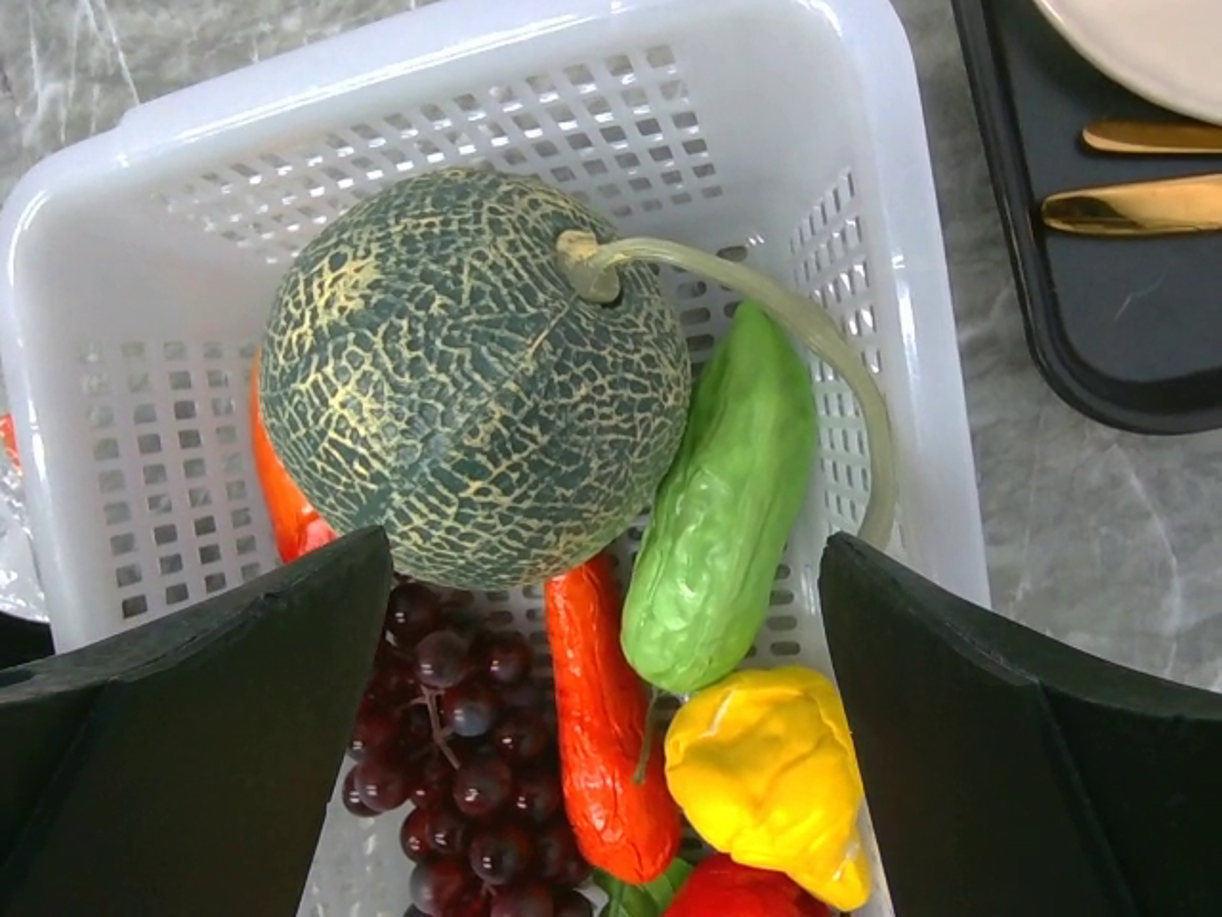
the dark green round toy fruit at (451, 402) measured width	107 mm
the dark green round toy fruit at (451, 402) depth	166 mm
